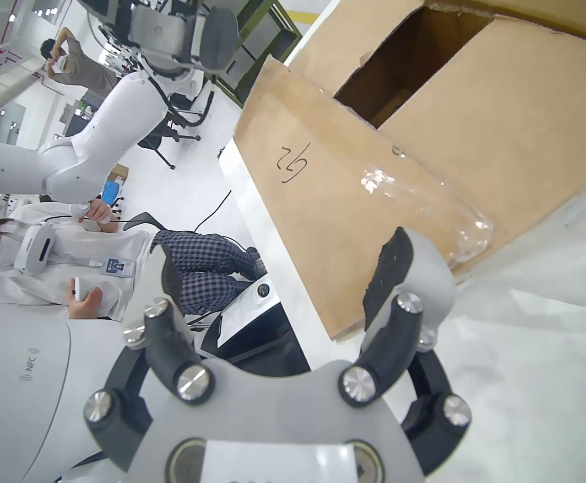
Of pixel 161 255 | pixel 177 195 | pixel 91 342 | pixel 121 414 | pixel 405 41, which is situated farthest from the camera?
pixel 177 195

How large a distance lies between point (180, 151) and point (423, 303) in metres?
2.871

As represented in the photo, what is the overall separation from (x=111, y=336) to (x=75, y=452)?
14.8cm

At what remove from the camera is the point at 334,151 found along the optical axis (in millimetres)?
186

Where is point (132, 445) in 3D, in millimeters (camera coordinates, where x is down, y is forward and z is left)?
(57, 53, 40)

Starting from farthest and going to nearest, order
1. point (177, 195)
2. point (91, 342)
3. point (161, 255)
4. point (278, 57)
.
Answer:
1. point (177, 195)
2. point (278, 57)
3. point (91, 342)
4. point (161, 255)

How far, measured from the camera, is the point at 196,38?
220 millimetres

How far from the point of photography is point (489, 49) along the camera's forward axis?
0.417ft

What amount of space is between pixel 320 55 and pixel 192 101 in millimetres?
2943

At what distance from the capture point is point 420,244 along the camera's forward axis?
8.6 centimetres

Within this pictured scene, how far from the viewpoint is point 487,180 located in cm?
12.1

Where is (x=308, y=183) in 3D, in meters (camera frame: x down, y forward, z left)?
(-0.046, 0.201, -0.022)

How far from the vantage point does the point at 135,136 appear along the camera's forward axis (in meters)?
0.397

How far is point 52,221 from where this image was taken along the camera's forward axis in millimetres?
702

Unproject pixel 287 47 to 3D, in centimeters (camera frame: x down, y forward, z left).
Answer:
(-127.7, 144.2, -2.6)

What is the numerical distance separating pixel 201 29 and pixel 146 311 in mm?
282

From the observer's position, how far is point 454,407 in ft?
0.199

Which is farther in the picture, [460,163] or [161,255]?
[460,163]

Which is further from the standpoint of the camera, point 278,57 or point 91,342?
point 278,57

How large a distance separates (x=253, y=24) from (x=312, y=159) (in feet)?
5.557

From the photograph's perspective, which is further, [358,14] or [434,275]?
[358,14]

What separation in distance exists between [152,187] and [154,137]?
70.8cm

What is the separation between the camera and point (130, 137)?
1.292ft
